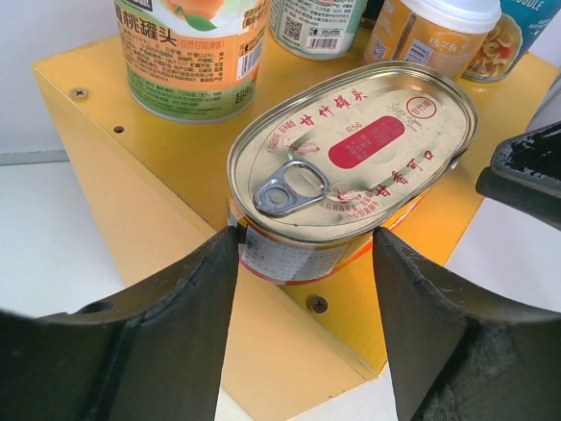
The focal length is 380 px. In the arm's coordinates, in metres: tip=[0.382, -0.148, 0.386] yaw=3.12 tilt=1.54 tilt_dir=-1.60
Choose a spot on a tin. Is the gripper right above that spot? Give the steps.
Tin: at (340, 159)
Where the gripper would land: (304, 237)
Gap right in the picture ≈ 0.011 m
Gap up in the picture ≈ 0.028 m
Picture right, in the arm's axes = (cos(yaw), sin(yaw)) = (cos(3.12), sin(3.12)) = (-1.000, 0.022)
Picture up, in the arm's axes = (-sin(yaw), cos(yaw)) = (-0.022, -1.000)
Move = gap right × picture right + gap up × picture up = 0.011 × (-1.000, 0.022) + 0.028 × (-0.022, -1.000) = (-0.012, -0.028) m
New position = tip + move = (0.382, -0.148) + (-0.012, -0.028) = (0.370, -0.176) m
Length of the move = √((-0.012)² + (-0.028)²) = 0.030 m
Lined up (within 0.02 m)? 0.030 ≥ 0.02, so no
